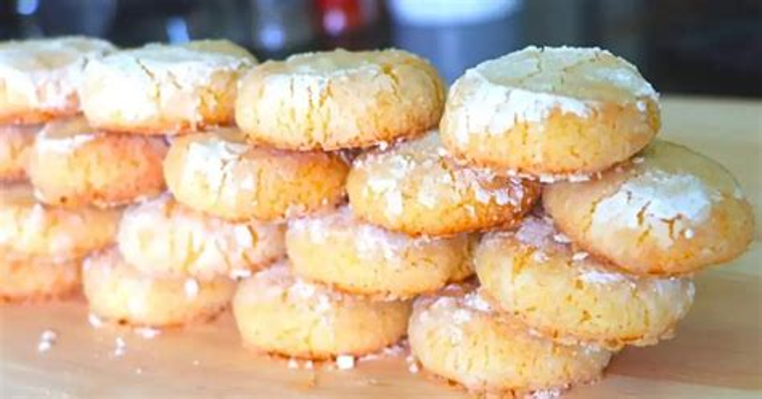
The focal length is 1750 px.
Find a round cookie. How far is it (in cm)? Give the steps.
Position in the image: (550, 113)
Edges: (442, 118), (658, 106)
Apparent size = sqrt((658 - 442)**2 + (118 - 106)**2) = 216 px
Real size ~ 4.7 cm
Distance = focal length * real size / apparent size = 1750 * 4.7 / 216 = 38.1 cm
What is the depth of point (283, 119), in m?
0.41
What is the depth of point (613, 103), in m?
0.38
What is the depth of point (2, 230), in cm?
46.3
